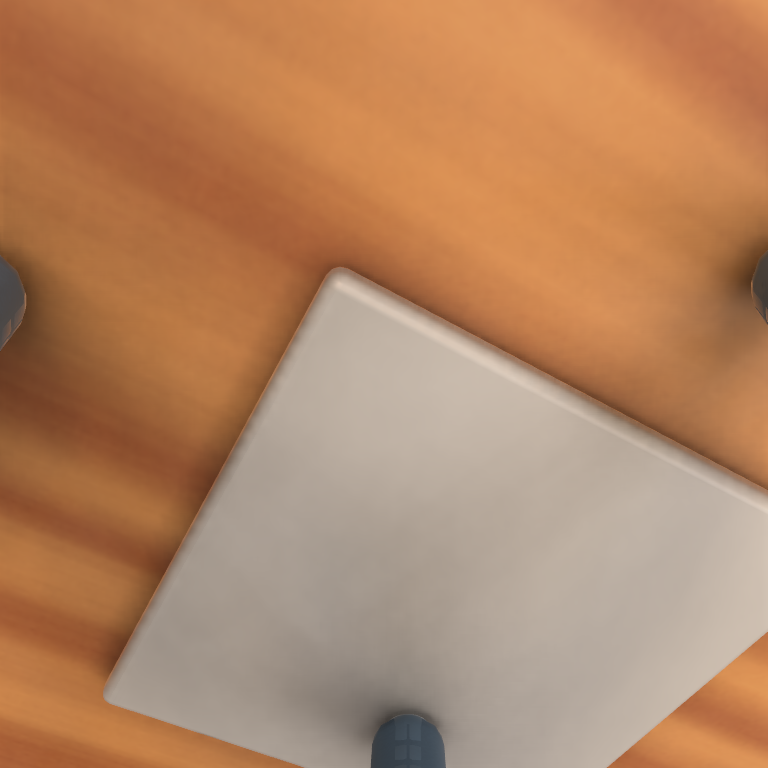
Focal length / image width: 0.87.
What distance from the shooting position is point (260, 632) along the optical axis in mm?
157

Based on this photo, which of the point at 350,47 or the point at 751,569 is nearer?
the point at 350,47

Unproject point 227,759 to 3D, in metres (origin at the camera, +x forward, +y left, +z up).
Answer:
(0.193, 0.045, -0.107)

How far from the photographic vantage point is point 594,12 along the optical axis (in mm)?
103

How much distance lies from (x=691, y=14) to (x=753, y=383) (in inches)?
2.74

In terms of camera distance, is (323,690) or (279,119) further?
(323,690)

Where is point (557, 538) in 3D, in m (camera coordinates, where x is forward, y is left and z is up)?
(0.143, -0.037, -0.033)

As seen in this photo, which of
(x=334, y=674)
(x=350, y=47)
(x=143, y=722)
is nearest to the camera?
(x=350, y=47)

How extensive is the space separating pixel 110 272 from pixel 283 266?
3.2cm

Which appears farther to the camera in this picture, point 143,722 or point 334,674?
point 143,722

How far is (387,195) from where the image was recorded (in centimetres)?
11.7

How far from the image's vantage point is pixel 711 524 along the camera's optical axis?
14.1 cm

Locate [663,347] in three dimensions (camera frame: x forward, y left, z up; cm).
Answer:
(13.1, -5.4, 0.7)

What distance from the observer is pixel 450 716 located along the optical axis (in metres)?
0.171

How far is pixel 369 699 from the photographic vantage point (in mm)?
168

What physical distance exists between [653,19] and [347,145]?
5.1cm

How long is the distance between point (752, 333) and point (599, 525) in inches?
1.90

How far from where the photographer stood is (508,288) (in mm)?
125

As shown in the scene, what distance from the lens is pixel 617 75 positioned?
0.353 feet

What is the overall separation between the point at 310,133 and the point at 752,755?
20.4cm

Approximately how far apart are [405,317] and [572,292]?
0.105 feet

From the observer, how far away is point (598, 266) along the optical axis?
0.123 meters

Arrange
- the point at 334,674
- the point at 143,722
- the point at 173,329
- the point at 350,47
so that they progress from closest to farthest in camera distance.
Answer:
1. the point at 350,47
2. the point at 173,329
3. the point at 334,674
4. the point at 143,722
